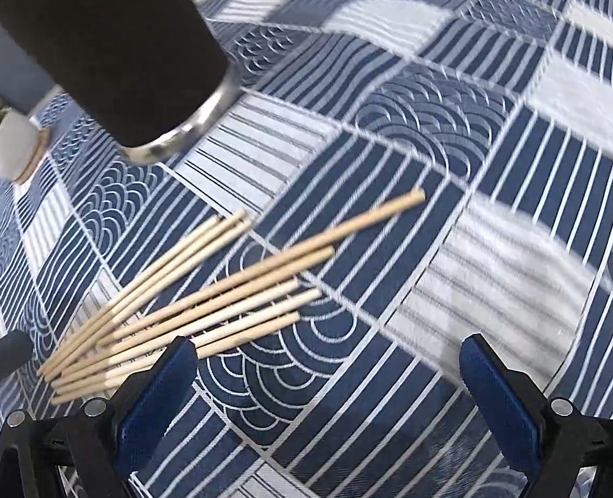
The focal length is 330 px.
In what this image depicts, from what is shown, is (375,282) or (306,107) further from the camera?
(306,107)

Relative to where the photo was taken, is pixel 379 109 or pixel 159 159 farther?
pixel 159 159

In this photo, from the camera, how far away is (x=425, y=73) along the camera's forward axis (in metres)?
0.164

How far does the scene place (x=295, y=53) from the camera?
201 millimetres

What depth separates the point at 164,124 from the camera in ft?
0.602

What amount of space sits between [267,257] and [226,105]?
116 millimetres

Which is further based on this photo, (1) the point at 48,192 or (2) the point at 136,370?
(1) the point at 48,192

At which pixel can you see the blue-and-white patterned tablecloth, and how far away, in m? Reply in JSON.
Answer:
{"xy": [510, 234], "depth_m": 0.120}

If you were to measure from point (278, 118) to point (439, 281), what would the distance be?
12.7cm

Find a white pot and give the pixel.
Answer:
(8, 143)

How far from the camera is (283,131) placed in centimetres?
17.5

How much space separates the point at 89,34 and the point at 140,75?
43 mm

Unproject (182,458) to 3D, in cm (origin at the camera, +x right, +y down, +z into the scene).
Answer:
(-6.1, 10.0, 12.5)

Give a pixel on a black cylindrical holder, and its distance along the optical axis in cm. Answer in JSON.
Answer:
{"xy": [108, 21], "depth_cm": 11.2}

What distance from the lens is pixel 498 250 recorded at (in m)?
0.119

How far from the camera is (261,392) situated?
128mm

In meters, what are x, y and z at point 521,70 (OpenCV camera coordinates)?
(0.132, -0.112, 0.147)

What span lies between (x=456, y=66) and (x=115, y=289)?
0.807ft

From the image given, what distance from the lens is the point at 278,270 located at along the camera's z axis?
0.141m

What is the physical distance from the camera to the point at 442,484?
0.307ft
